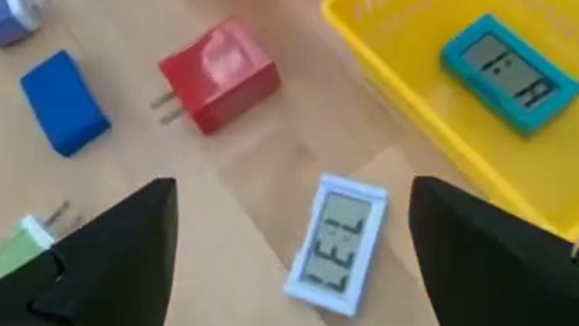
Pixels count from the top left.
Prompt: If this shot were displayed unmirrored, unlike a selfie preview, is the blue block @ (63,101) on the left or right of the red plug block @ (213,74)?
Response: Left.

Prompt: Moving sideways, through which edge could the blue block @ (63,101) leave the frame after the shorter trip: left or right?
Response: Left.

